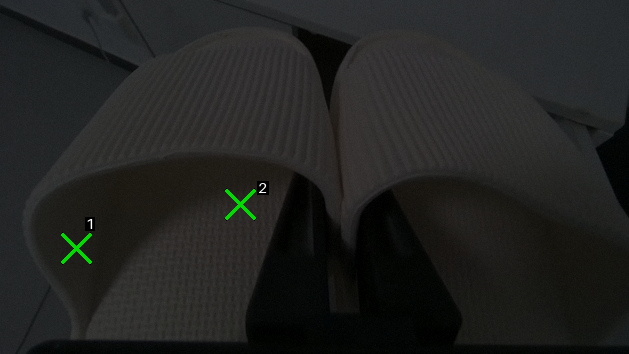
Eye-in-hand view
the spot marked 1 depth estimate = 183 millimeters.
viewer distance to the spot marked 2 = 215 millimeters.
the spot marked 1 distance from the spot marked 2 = 96 millimeters.
